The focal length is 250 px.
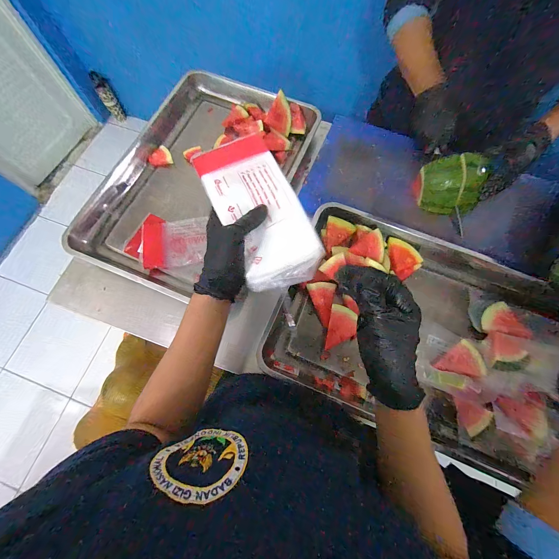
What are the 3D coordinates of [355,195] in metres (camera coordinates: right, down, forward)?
(0.183, -0.203, 0.617)

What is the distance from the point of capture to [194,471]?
0.560 ft

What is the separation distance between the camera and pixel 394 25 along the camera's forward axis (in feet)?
1.90

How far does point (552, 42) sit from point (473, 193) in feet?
0.86

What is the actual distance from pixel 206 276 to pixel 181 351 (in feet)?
0.32

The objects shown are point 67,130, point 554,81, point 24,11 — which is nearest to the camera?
point 554,81

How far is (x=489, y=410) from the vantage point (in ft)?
1.47

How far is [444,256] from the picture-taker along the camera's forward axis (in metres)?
0.58

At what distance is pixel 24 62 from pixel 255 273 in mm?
1998

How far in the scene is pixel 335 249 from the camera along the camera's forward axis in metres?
0.54

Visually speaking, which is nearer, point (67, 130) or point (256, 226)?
point (256, 226)

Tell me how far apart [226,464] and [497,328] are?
576 millimetres

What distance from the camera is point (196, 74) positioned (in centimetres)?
68.1

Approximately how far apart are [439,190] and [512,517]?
561 millimetres

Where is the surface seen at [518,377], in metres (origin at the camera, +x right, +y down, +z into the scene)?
(0.431, 0.177, 0.459)

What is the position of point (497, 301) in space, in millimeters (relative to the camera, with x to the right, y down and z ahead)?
(458, 47, 534)

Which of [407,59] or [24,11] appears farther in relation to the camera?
[24,11]

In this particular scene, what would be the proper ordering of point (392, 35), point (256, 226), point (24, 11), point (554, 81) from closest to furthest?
point (256, 226) → point (554, 81) → point (392, 35) → point (24, 11)

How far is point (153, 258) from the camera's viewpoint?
0.57m

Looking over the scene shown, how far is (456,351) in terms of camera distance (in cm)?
49.4

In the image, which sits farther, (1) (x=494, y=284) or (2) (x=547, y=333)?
(1) (x=494, y=284)

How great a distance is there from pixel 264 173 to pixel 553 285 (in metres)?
0.60

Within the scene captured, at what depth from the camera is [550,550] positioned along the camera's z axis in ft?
1.01
